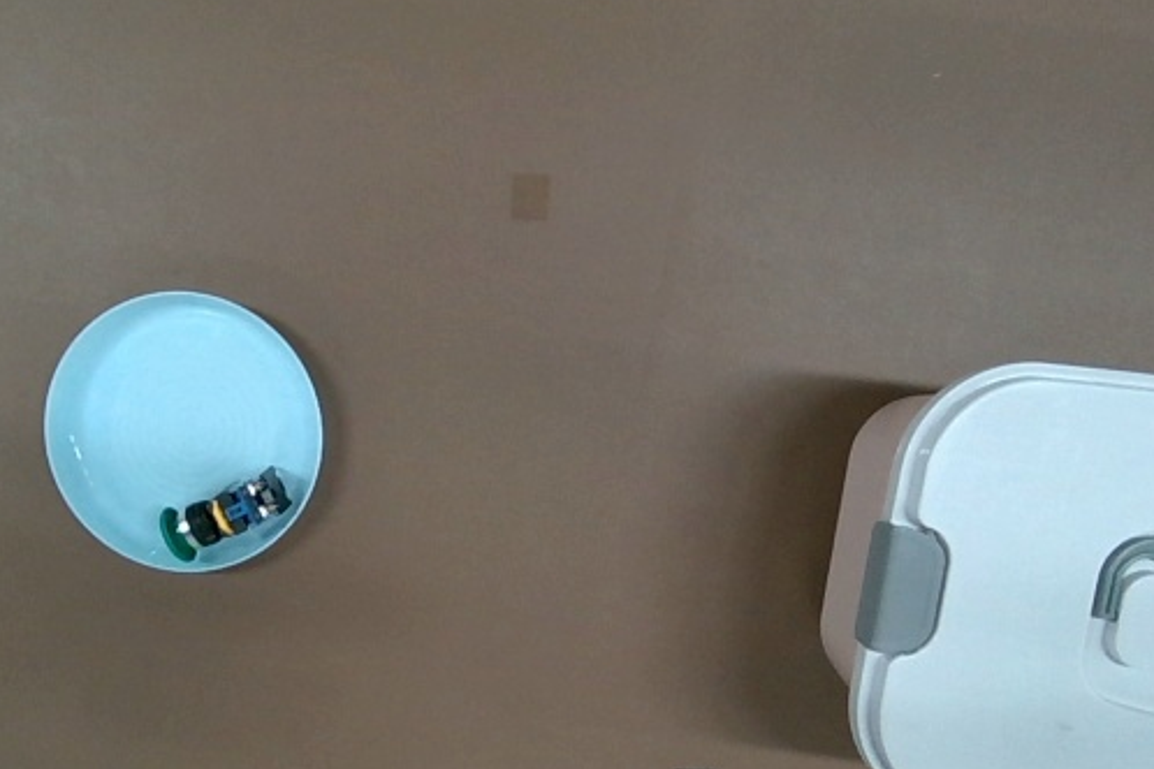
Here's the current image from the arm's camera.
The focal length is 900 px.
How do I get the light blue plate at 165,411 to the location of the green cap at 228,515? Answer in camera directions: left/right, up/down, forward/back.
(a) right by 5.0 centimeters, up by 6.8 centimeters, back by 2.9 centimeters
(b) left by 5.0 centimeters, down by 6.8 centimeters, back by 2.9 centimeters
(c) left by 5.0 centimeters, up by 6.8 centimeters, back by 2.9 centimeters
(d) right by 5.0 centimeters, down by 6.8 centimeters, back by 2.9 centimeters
(d) right by 5.0 centimeters, down by 6.8 centimeters, back by 2.9 centimeters

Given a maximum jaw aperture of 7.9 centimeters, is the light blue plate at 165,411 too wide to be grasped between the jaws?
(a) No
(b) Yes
(b) Yes

